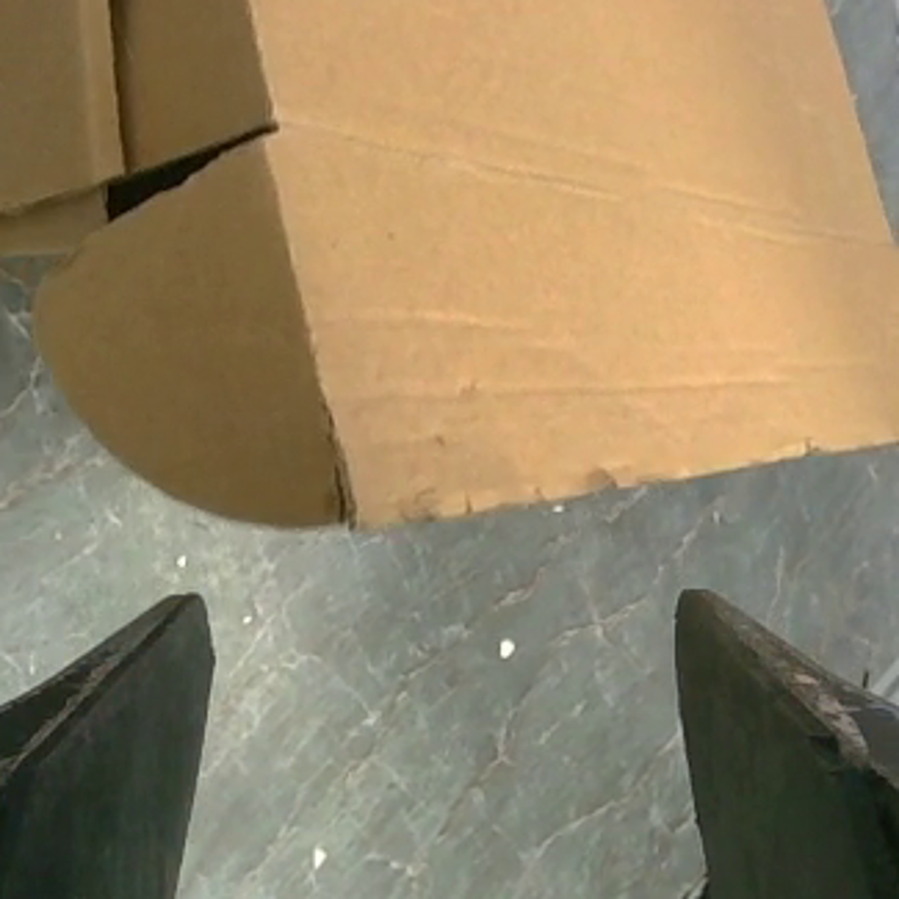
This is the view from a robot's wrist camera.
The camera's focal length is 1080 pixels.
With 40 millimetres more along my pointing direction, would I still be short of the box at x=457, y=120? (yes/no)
Yes
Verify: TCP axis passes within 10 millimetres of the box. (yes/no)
No
